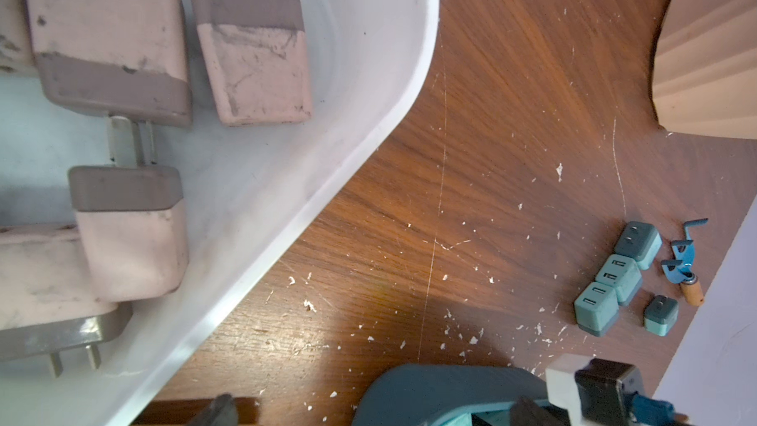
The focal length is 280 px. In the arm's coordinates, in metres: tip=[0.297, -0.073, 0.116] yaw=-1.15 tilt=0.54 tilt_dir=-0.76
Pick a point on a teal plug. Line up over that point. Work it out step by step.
Teal plug: pixel (620, 274)
Spot straight below the gripper: (297, 283)
Gap right in the image ≈ 0.354 m
Gap up in the image ≈ -0.054 m (measured parallel to the ground, though from here the point appears above the landing spot)
Image right, in the arm's axes = (cos(yaw), sin(yaw)) = (cos(-1.15), sin(-1.15)) = (0.408, -0.913)
Image up, in the arm's axes = (-sin(yaw), cos(yaw)) = (0.913, 0.408)
Move = gap right × image right + gap up × image up = 0.354 × (0.408, -0.913) + (-0.054) × (0.913, 0.408) = (0.095, -0.345) m
Target = tip + move = (0.297, -0.073) + (0.095, -0.345) = (0.392, -0.418) m
Length of the move = √(0.095² + (-0.345)²) = 0.358 m
Already lined up (within 0.02 m)? 0.358 ≥ 0.02, so no
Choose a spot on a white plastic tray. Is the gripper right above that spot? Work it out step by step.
White plastic tray: pixel (235, 212)
Spot straight below the gripper: (297, 283)
Gap right in the image ≈ -0.031 m
Gap up in the image ≈ 0.047 m
Image right, in the arm's axes = (cos(yaw), sin(yaw)) = (cos(-1.15), sin(-1.15)) = (0.408, -0.913)
Image up, in the arm's axes = (-sin(yaw), cos(yaw)) = (0.913, 0.408)
Move = gap right × image right + gap up × image up = -0.031 × (0.408, -0.913) + 0.047 × (0.913, 0.408) = (0.030, 0.047) m
Target = tip + move = (0.297, -0.073) + (0.030, 0.047) = (0.327, -0.026) m
Length of the move = √(0.030² + 0.047²) = 0.056 m
Lined up (within 0.02 m)? 0.056 ≥ 0.02, so no
